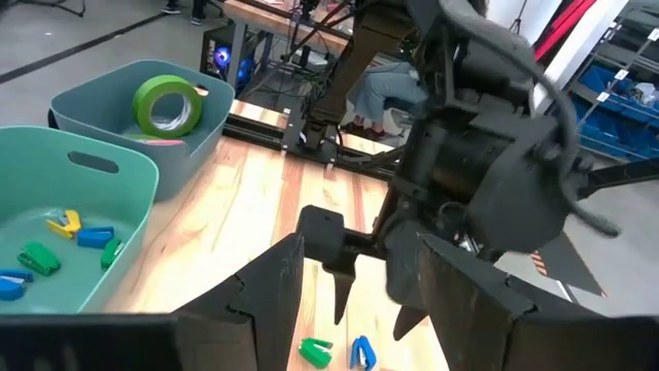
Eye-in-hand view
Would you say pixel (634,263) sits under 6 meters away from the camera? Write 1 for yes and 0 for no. 1
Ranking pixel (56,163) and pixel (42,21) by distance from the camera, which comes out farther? pixel (42,21)
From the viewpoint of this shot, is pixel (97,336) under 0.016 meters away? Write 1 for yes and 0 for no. 0
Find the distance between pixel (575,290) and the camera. around 2.11 meters
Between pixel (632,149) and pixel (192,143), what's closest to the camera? pixel (192,143)
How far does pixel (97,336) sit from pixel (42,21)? around 3.73 meters
